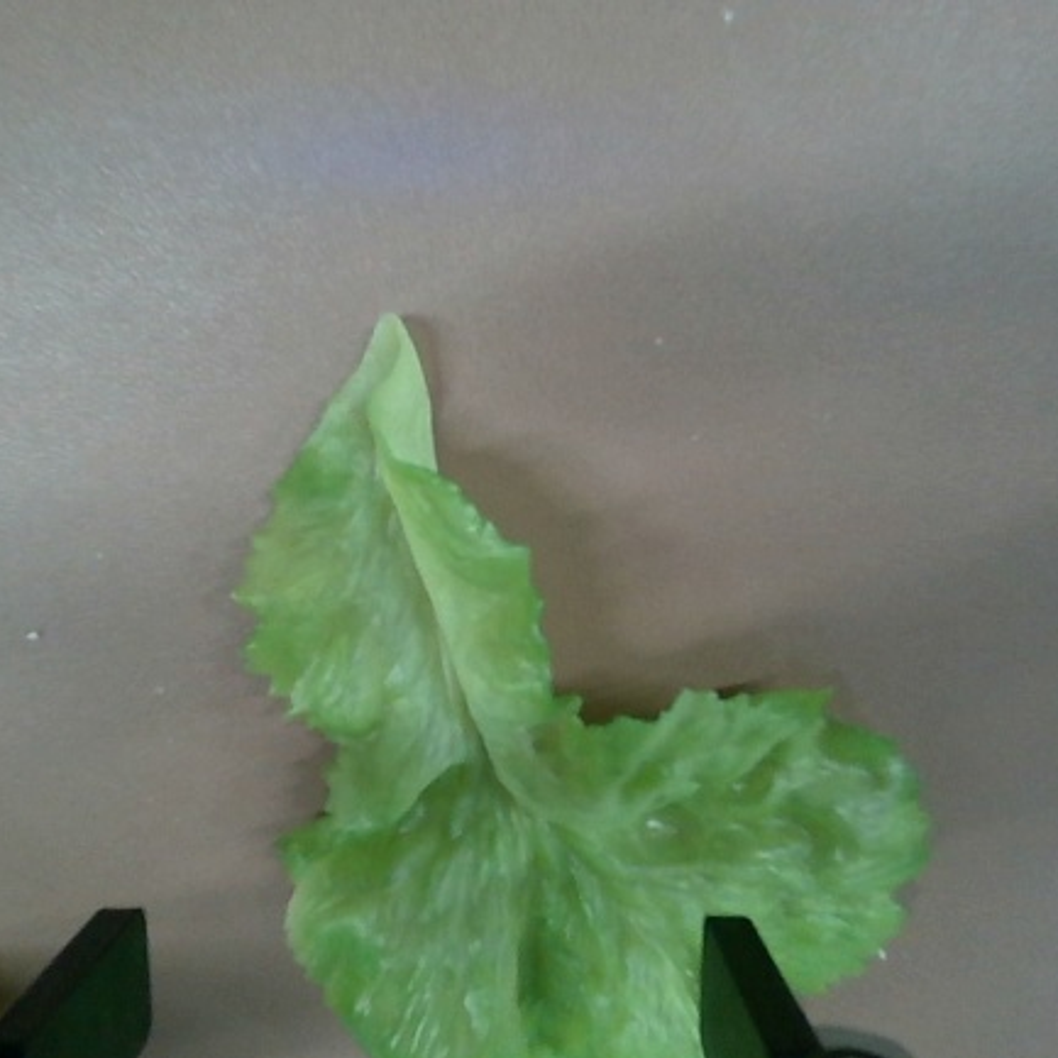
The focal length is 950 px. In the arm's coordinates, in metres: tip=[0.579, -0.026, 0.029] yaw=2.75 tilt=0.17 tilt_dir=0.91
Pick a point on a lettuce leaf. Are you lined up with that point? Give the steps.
Lettuce leaf: at (514, 844)
Where the gripper would land: (441, 878)
Gap right in the picture ≈ 0.014 m
Gap up in the picture ≈ 0.006 m
Picture right, in the arm's axes = (cos(yaw), sin(yaw)) = (cos(2.75), sin(2.75)) = (-0.924, 0.382)
Picture up, in the arm's axes = (-sin(yaw), cos(yaw)) = (-0.382, -0.924)
Move = gap right × picture right + gap up × picture up = 0.014 × (-0.924, 0.382) + 0.006 × (-0.382, -0.924) = (-0.015, 0.000) m
Target = tip + move = (0.579, -0.026) + (-0.015, 0.000) = (0.564, -0.026) m
Distance to move = √((-0.015)² + 0.000²) = 0.015 m
Lined up (within 0.02 m)? 0.015 < 0.02, so yes
